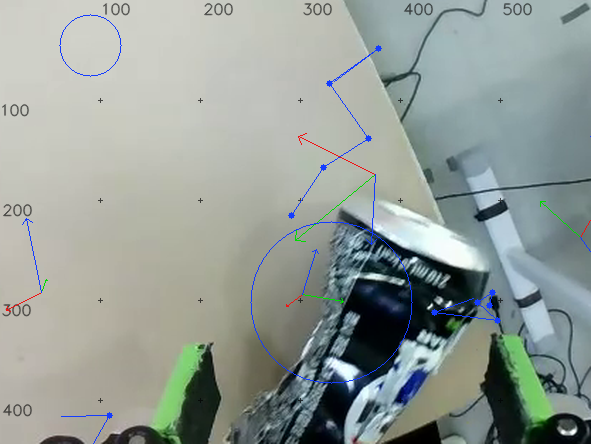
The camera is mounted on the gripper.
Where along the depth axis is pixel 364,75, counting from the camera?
17.6 cm
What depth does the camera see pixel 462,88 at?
104.0 cm
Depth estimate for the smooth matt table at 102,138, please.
18.2 cm
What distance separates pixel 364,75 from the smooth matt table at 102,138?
10.0 cm
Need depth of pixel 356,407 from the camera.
14.4 cm
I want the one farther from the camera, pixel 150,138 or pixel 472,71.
pixel 472,71
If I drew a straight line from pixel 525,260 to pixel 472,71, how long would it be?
42.3 cm
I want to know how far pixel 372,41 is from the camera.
103.2 cm
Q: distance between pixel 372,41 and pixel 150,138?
94.5 cm
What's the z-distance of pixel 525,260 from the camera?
97.6 cm
